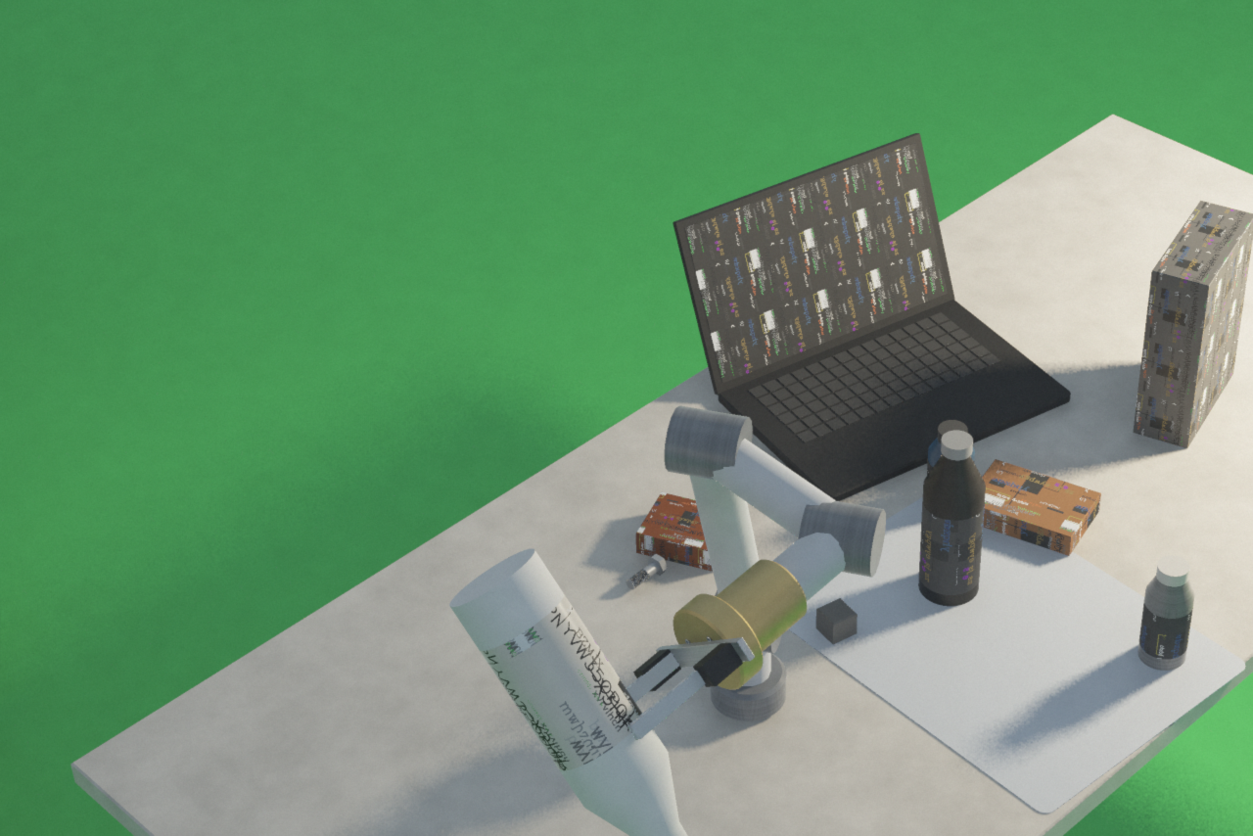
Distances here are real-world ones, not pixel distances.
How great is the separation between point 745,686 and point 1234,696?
1540 mm

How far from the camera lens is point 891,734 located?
2.318 m

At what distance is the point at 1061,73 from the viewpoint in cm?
506.7

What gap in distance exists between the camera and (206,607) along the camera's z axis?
12.720 feet

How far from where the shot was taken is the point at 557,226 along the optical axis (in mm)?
4689

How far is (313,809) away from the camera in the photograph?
227.0cm

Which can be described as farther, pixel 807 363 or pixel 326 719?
pixel 807 363

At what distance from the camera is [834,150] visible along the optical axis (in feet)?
15.969

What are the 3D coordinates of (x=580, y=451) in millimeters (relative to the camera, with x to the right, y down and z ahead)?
(-49, 36, 2668)

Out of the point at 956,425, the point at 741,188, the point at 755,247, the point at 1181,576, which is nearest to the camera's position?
the point at 1181,576

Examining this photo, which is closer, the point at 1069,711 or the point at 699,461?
the point at 699,461

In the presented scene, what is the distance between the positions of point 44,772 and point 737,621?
1.983 metres

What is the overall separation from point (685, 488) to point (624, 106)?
2.519 meters

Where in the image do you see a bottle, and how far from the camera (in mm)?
[951, 525], 2387 mm

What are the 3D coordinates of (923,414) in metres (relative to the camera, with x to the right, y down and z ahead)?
(0.322, -0.004, 2.678)

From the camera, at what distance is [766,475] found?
199.7cm

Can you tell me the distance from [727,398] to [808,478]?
0.527ft

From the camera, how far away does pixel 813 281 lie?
2.754 meters
